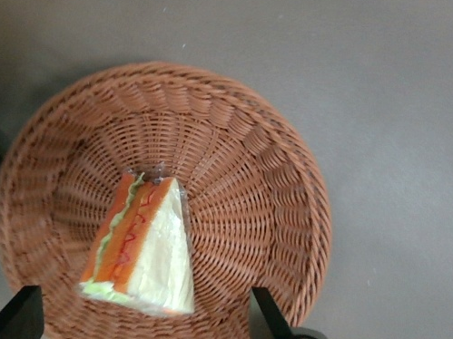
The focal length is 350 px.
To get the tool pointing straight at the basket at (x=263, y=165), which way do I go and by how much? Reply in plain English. Move 93 mm to the right and 39 mm up to align with the basket at (x=263, y=165).
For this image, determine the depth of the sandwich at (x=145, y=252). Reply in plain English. The sandwich at (x=145, y=252) sits about 251 mm away.
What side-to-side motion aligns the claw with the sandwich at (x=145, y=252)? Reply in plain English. For the sandwich at (x=145, y=252): 8 mm to the left.
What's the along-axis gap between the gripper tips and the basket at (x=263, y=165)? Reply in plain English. About 163 mm along the axis.
